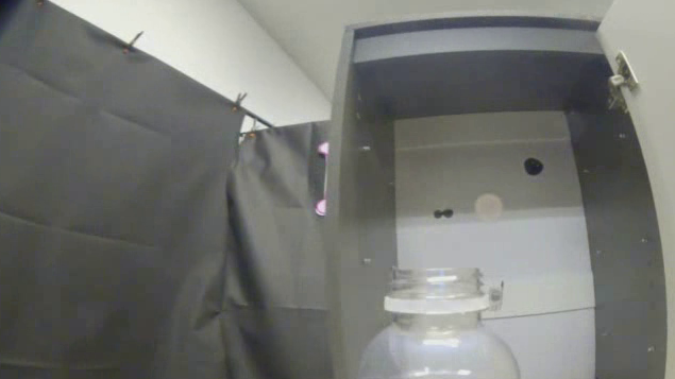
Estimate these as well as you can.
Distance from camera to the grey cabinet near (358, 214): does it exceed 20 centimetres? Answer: yes
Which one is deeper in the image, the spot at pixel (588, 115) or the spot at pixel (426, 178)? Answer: the spot at pixel (426, 178)
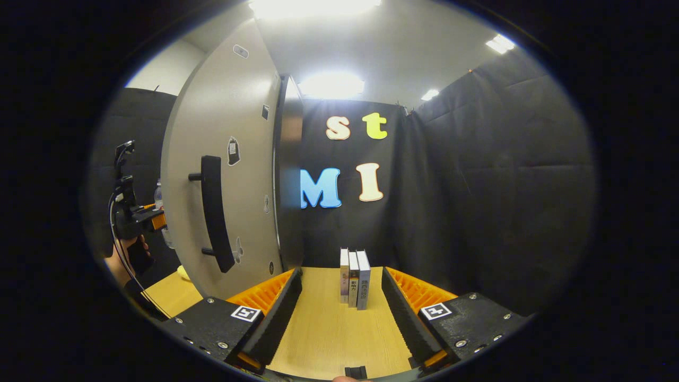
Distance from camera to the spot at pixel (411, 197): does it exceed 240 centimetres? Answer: no
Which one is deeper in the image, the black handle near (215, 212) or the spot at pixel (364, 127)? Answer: the spot at pixel (364, 127)
